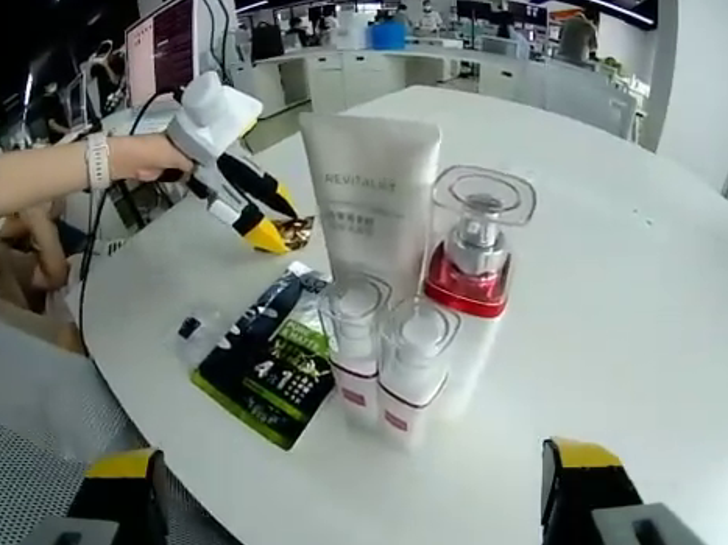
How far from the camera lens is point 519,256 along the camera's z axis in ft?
1.08

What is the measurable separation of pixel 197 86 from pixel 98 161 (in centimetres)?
11.5

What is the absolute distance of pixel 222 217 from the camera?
30.3 centimetres

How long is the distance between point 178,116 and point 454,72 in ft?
16.74

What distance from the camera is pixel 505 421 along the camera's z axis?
0.20m

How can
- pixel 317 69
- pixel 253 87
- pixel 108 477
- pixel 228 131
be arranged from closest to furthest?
pixel 108 477
pixel 228 131
pixel 317 69
pixel 253 87

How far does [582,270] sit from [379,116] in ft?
1.93

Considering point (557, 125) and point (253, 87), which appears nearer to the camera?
point (557, 125)

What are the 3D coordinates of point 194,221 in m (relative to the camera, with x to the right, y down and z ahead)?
(-0.247, -0.079, 0.433)

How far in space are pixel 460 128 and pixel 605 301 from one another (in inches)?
19.65

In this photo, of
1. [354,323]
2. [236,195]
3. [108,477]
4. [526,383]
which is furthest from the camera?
[236,195]

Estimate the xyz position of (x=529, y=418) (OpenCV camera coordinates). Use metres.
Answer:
(0.122, 0.103, 0.201)

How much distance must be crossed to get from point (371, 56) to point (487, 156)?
2299mm

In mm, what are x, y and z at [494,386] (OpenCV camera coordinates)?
(100, 84, 223)

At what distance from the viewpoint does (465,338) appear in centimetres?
13.8

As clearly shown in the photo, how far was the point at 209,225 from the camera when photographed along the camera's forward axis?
0.42 m

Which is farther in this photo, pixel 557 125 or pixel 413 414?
pixel 557 125

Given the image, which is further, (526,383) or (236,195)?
(236,195)

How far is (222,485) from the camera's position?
0.18m

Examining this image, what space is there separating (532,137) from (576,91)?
3.560 ft

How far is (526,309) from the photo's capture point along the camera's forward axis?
0.28 meters

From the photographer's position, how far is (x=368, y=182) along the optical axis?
0.13 m

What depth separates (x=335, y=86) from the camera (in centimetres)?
256.4
